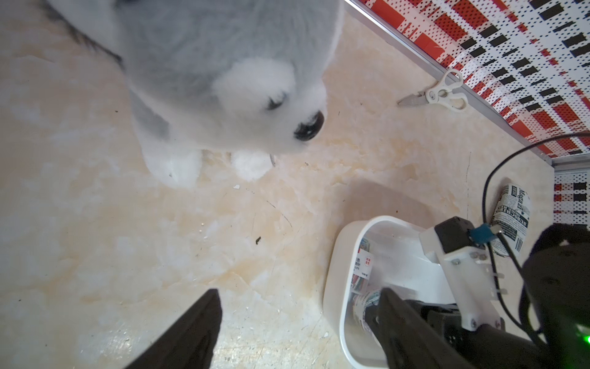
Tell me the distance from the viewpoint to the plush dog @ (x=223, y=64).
2.7 inches.
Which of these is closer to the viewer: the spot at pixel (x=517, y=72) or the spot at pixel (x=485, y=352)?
The spot at pixel (x=485, y=352).
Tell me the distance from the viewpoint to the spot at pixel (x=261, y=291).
10.1 inches.
